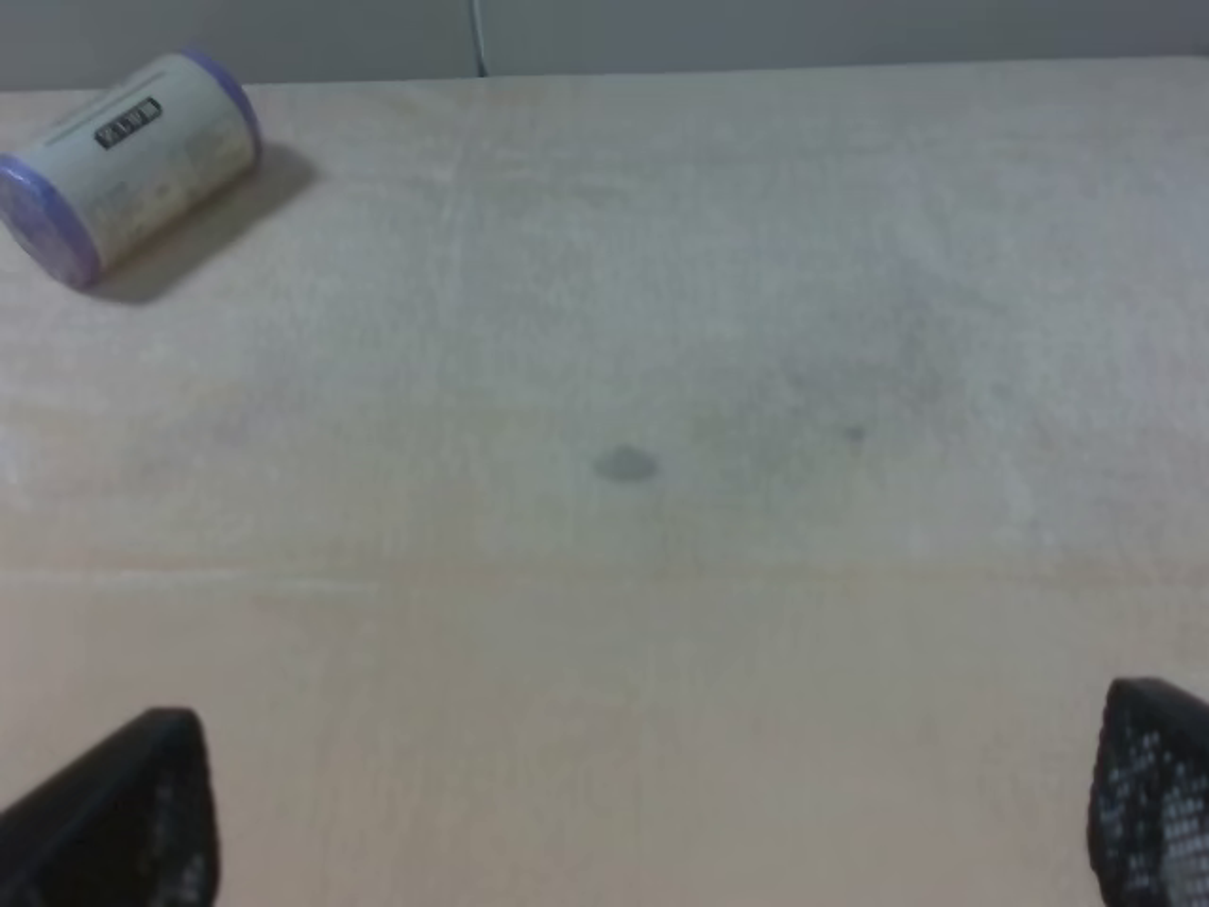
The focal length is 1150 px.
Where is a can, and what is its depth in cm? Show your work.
Location: (157, 142)
Edge pixels: (18, 239), (237, 82)
Size in the image = √((237 - 18)² + (239 - 82)²) = 269 px
True size ≈ 12.9 cm
Distance from the camera = focal length · true size / size in the image = 1150 · 12.9 / 269 = 55.1 cm
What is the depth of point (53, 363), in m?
0.520
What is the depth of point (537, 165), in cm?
61.3
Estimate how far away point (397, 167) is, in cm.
61.4
